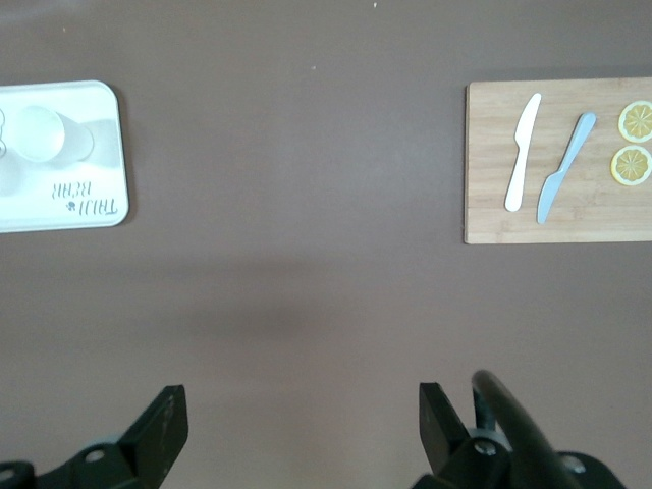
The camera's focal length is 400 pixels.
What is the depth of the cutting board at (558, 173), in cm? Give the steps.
True size: about 23.8 cm
Edges: (558, 80), (558, 241)
Apparent size = 241 - 80 = 161 px
Distance from the camera = focal length * true size / apparent size = 400 * 23.8 / 161 = 59.1 cm
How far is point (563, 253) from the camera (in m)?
0.61
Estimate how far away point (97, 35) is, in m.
0.59
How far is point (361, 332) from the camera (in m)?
0.63
